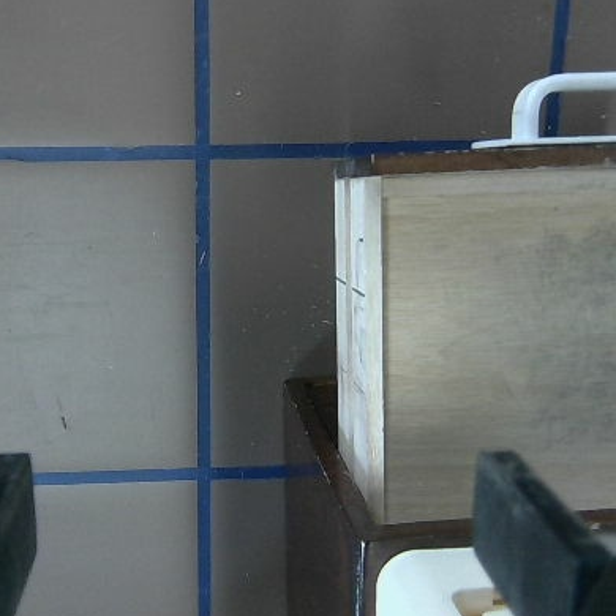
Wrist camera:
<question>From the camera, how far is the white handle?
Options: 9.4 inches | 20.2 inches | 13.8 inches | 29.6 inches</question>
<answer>13.8 inches</answer>
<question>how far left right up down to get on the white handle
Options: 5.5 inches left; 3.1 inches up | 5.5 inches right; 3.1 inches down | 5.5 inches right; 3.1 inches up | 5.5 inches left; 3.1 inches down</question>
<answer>5.5 inches right; 3.1 inches up</answer>
